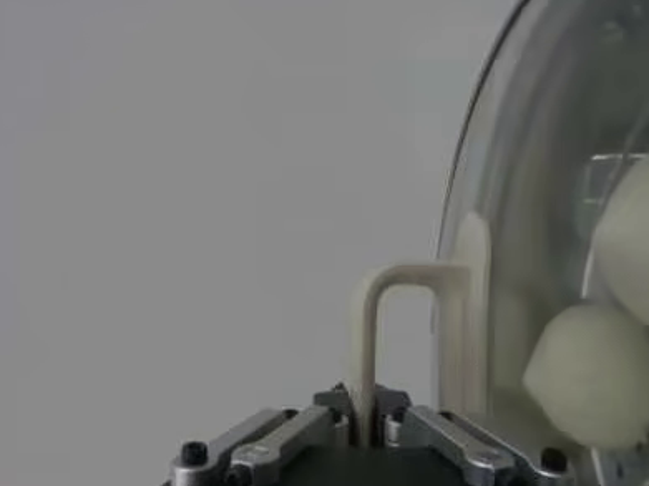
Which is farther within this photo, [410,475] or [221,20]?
[221,20]

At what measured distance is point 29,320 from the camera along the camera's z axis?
48.4 centimetres

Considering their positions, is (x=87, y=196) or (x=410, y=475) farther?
(x=87, y=196)

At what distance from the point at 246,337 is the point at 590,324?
1.063 ft

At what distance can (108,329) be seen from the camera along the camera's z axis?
490 millimetres

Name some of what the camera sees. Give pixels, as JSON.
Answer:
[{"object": "clear glass cover", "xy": [535, 170]}]

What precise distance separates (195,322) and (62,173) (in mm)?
171

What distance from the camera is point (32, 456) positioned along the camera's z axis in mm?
487

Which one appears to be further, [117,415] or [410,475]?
[117,415]

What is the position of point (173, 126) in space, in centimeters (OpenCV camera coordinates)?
(-13.0, -10.0, 47.9)

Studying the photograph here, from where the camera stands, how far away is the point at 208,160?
0.483 m

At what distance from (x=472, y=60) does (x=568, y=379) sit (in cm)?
34.5

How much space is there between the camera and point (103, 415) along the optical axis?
493mm

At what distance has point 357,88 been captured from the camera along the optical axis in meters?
0.491

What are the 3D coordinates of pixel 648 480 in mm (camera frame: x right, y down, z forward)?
(147, 108, 239)

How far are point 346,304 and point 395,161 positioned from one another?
5.41 inches

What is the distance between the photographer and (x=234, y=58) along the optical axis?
483 millimetres

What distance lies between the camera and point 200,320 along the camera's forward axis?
49.8cm
